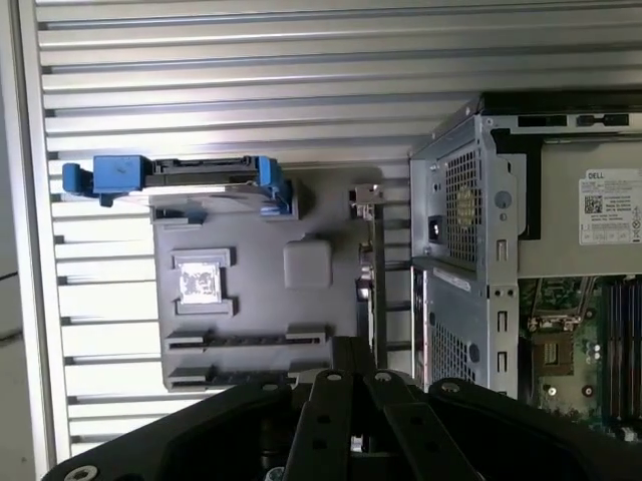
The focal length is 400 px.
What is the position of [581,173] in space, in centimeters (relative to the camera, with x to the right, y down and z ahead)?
(14.7, -4.0, 22.2)

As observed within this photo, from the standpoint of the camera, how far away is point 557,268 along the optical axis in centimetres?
22.4

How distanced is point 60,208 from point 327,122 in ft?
0.87

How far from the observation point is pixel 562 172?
0.22 metres

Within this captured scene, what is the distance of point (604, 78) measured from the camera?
369 mm

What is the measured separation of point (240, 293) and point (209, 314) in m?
0.03

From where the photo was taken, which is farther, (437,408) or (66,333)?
(66,333)

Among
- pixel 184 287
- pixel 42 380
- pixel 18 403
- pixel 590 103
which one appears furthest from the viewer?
pixel 18 403

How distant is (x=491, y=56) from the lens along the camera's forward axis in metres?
0.37

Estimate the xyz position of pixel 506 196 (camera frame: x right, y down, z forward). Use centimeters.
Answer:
(9.6, -2.5, 20.7)

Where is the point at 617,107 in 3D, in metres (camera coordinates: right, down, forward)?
(0.158, -0.074, 0.210)

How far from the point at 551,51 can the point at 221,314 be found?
0.39 m

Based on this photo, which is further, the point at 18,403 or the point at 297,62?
the point at 18,403

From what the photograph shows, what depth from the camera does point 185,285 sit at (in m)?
0.36

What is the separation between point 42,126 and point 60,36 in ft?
0.28

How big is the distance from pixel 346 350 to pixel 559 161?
0.17 meters

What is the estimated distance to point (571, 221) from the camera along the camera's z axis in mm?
223

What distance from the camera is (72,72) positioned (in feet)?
1.21

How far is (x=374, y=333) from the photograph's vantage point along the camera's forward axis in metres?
0.30

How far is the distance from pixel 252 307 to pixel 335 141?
17.3cm

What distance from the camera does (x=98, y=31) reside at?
1.197 feet

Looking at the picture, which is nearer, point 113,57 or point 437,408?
point 437,408

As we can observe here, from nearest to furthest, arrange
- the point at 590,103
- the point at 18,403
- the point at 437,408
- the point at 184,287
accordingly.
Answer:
1. the point at 437,408
2. the point at 590,103
3. the point at 184,287
4. the point at 18,403
